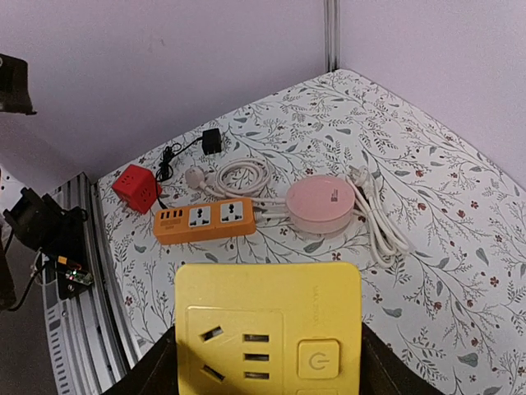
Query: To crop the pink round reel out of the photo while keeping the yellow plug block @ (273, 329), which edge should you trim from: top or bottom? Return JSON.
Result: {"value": "top"}
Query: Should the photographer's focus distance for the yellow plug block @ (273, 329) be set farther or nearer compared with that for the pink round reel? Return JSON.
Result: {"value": "nearer"}
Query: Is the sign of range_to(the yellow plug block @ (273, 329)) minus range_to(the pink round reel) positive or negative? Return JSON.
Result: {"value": "negative"}
